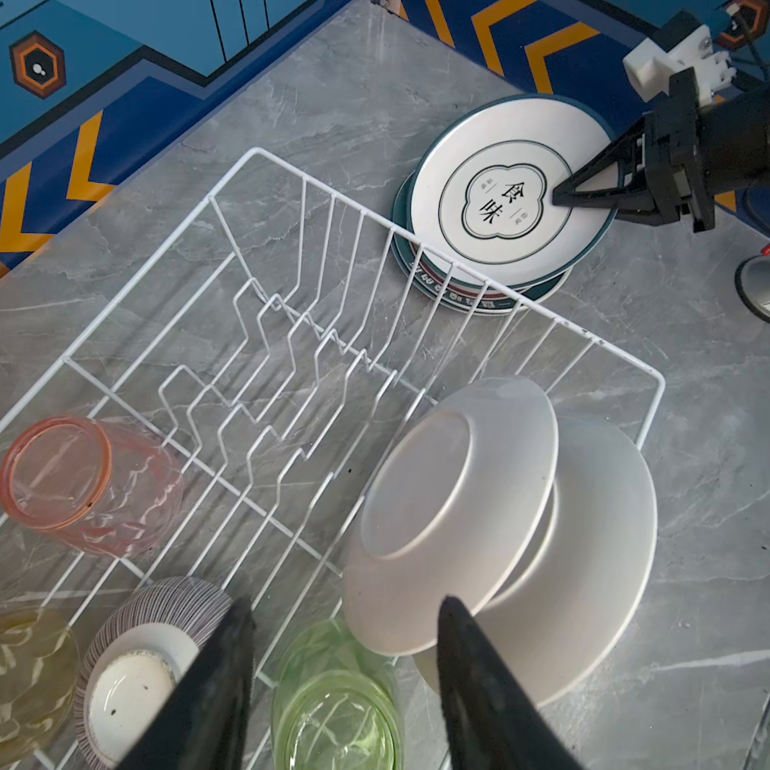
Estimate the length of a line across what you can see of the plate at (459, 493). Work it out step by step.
True span ≈ 16.7 cm
Edge pixels: (371, 649), (527, 378)
Apparent span = sqrt((527 - 371)^2 + (649 - 378)^2) = 313 px
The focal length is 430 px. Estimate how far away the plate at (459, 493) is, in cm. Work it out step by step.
Depth = focal length * true span / apparent span = 430 * 16.7 / 313 = 22.9 cm
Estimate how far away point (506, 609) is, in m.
0.22
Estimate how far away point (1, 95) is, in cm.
35.9
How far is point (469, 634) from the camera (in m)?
0.08
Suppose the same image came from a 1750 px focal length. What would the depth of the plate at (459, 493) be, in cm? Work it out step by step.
Depth = focal length * true span / apparent span = 1750 * 16.7 / 313 = 93.4 cm
